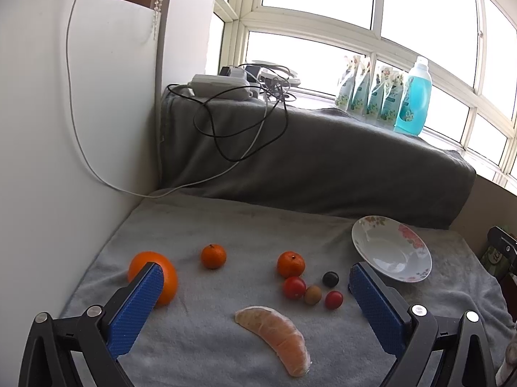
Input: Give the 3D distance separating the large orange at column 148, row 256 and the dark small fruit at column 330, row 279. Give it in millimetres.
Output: 249
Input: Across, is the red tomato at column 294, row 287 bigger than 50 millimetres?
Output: no
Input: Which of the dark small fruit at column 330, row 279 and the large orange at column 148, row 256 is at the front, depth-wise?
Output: large orange
